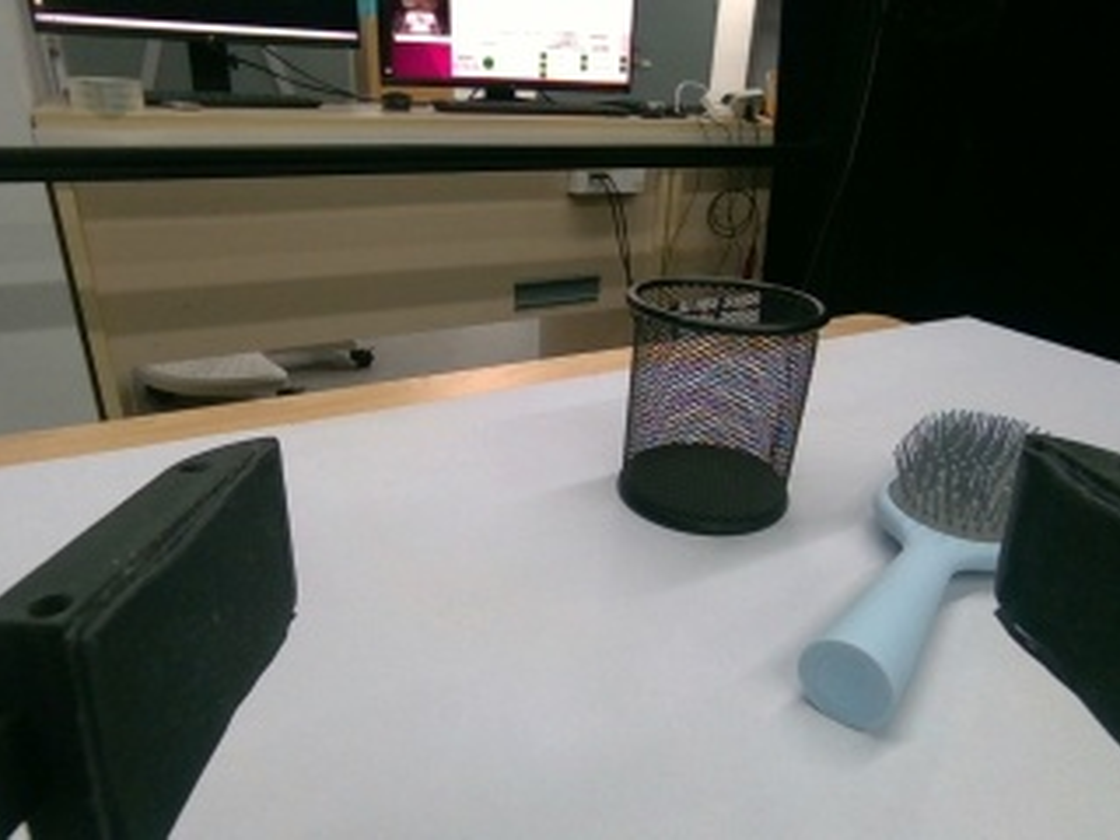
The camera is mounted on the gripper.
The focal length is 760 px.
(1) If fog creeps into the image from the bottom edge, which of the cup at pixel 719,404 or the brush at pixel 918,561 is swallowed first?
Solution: The brush
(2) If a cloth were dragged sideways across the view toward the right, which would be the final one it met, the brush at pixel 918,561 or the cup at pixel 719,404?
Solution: The brush
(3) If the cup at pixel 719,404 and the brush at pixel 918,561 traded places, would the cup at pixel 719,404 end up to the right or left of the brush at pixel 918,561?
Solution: Right
